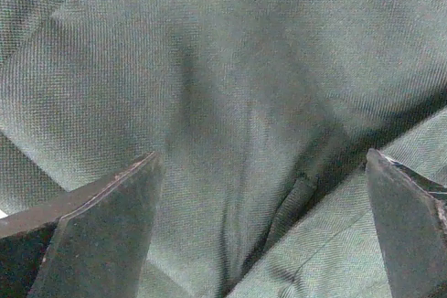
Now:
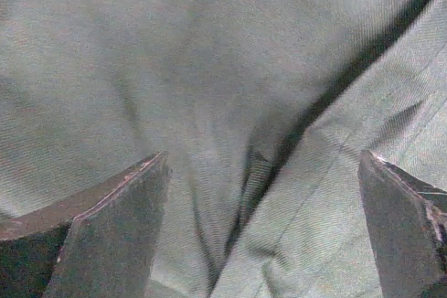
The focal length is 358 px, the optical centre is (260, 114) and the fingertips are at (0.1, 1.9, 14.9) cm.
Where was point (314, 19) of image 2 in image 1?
[403, 47]
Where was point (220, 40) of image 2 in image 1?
[298, 45]
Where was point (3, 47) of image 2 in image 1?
out of view
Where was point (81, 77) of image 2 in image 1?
[148, 45]
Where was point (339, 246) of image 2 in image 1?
[359, 285]
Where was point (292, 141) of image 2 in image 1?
[341, 168]
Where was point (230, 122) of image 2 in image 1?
[284, 133]
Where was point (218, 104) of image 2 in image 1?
[276, 111]
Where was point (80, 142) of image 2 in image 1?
[129, 114]
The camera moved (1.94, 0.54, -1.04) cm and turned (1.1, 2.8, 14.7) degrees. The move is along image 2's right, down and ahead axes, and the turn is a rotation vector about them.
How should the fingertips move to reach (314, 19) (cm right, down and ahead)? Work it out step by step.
Match in image 1: (403, 47)
Lens distortion: small
With the camera's turn undone = (403, 47) rotated by (-1.1, -2.8, -14.7) degrees = (363, 24)
Disparity in x = 363 - 314 = 49 px
Pixels from centre = 363 - 260 = 103 px
Depth = (focal length * move right - pixels from centre * move ahead) / disparity = (358 * 1.94 - 103 * (-1.04)) / 49 = (694.52 - (-107.12)) / 49 = 801.64 / 49 = 16.4 cm
Right of the camera = (x - centre x) * depth / focal length = (314 - 260) * 16.4 / 358 = 2.5 cm
Down from the camera = (y - centre y) * depth / focal length = (19 - 114) * 16.4 / 358 = -4.4 cm
Offset = (right, down, depth) - fingertips = (2.5, -4.4, 16.4) - (0.1, 1.9, 14.9) = (2.4, -6.3, 1.5) cm
Between the fingers? no
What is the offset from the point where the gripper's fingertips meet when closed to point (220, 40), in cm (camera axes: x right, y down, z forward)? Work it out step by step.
Match in image 1: (298, 45)
Lens distortion: small
With the camera's turn undone = (298, 45) rotated by (-1.1, -2.8, -14.7) degrees = (263, 47)
Disparity in x = 263 - 220 = 43 px
Pixels from centre = 263 - 260 = 3 px
Depth = (focal length * move right - pixels from centre * move ahead) / disparity = (358 * 1.94 - 3 * (-1.04)) / 43 = (694.52 - (-3.12)) / 43 = 697.64 / 43 = 16.2 cm
Right of the camera = (x - centre x) * depth / focal length = (220 - 260) * 16.2 / 358 = -1.8 cm
Down from the camera = (y - centre y) * depth / focal length = (40 - 114) * 16.2 / 358 = -3.3 cm
Offset = (right, down, depth) - fingertips = (-1.8, -3.3, 16.2) - (0.1, 1.9, 14.9) = (-1.9, -5.2, 1.3) cm
Between the fingers? no
